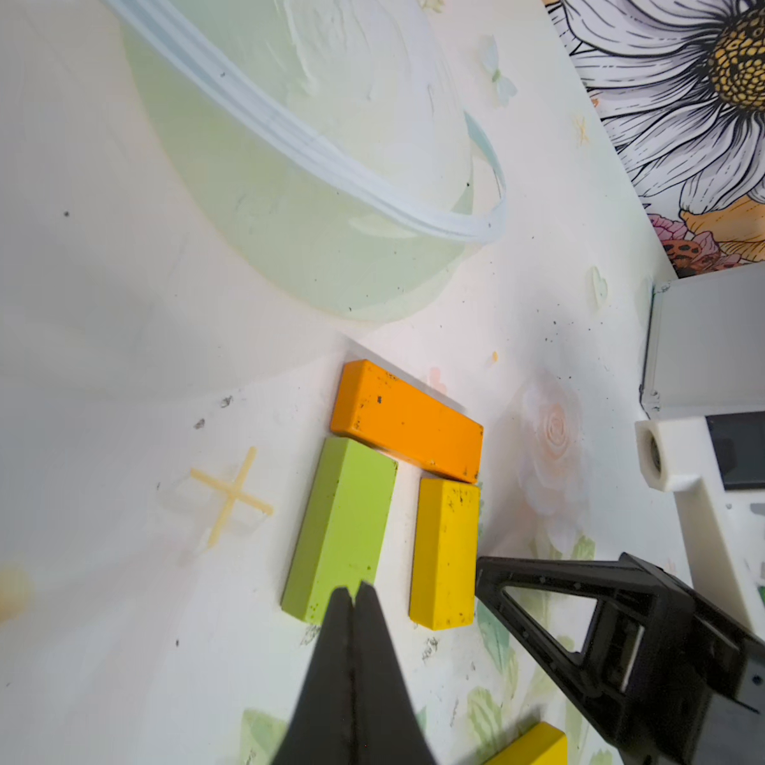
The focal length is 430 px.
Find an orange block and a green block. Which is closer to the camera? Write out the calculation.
Orange block: pixel (386, 412), depth ≈ 17.8 cm
Green block: pixel (335, 561), depth ≈ 15.4 cm
Comparison: 15.4 < 17.8
Closer to the camera: green block
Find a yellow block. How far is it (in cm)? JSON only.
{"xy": [445, 540], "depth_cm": 19.3}
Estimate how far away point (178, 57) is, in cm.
14.8
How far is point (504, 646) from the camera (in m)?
0.24
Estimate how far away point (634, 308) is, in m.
0.44
